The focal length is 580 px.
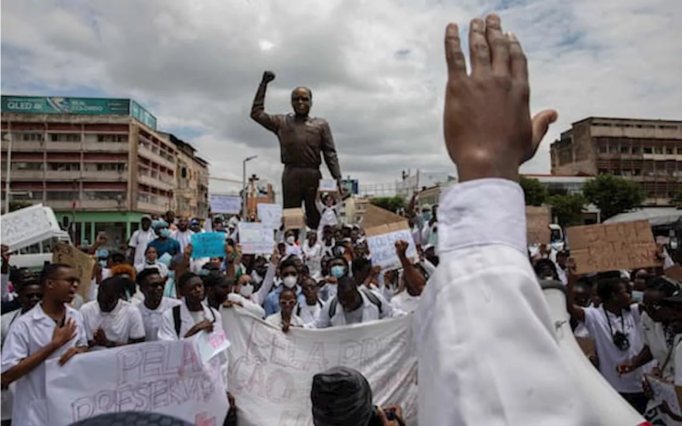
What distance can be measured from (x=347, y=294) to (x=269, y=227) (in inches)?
134

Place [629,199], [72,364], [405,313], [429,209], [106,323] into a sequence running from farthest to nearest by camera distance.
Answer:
[629,199] > [429,209] > [405,313] > [106,323] > [72,364]

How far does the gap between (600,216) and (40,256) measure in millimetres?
45044

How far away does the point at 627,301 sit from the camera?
15.9 ft

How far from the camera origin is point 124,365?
4051 mm

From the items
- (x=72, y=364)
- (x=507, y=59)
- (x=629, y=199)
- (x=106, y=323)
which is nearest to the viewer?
(x=507, y=59)

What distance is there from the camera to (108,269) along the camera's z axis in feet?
25.0

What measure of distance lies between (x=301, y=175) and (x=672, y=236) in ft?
15.4

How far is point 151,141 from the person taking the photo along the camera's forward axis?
6544 centimetres

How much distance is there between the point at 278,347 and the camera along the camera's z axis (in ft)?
17.4

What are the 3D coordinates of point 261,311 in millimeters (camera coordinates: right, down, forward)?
(-815, 1008, 5926)

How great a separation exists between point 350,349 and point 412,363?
0.56m

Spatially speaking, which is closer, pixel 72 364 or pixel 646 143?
pixel 72 364

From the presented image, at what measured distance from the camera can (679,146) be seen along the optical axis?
61.9 metres

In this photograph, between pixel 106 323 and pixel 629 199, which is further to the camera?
pixel 629 199

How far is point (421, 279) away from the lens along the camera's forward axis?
5.81 metres

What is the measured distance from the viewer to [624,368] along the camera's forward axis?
15.2ft

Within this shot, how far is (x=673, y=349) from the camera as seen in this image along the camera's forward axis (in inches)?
158

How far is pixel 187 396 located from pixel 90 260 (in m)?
2.53

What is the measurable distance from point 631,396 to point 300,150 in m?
5.05

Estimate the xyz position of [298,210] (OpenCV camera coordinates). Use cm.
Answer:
(-69, -3, 930)

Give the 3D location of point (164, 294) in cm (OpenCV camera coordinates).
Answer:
(-208, 96, 683)

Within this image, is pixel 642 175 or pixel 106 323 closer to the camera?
pixel 106 323
